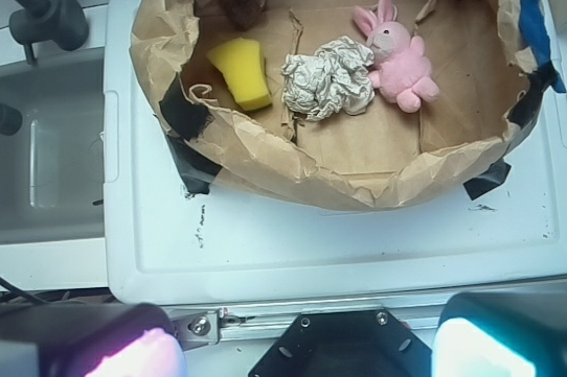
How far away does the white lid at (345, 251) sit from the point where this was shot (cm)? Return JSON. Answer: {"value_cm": 27.8}
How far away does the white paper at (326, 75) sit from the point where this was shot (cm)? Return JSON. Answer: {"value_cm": 25.0}
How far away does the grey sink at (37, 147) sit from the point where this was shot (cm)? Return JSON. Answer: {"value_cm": 32.9}
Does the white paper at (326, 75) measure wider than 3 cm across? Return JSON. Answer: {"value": true}
